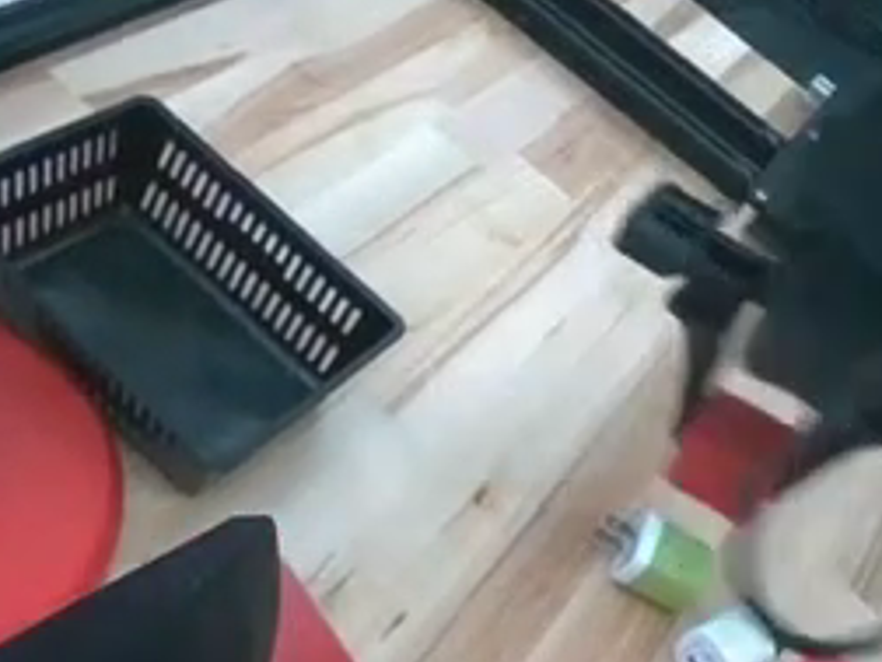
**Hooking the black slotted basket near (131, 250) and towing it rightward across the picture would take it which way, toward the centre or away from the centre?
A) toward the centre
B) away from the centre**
A) toward the centre

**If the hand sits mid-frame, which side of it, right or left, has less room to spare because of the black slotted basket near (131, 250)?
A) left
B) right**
A) left

